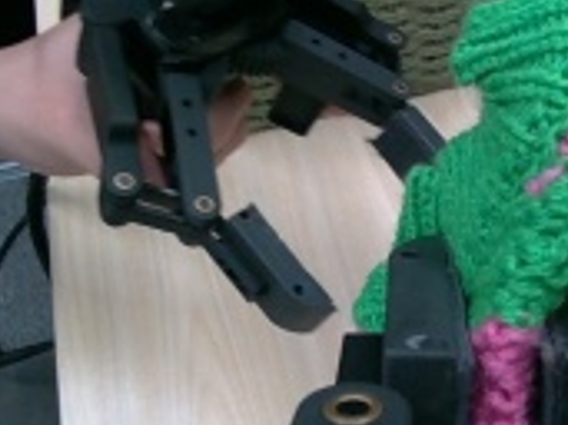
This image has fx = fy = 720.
Question: For this image, determine the depth of the spot at [71, 48]. I need it in meters.
Answer: 0.268 meters

Question: In three-dimensional space, how far apart are the spot at [28, 293] and the spot at [177, 107], in meters?
Answer: 1.190 meters

Question: What is the depth value of the spot at [373, 1], in meters?
Answer: 0.411 meters

Question: Kindly provide the distance between the spot at [220, 403] and the spot at [373, 1]. I need it in meters.
Answer: 0.234 meters

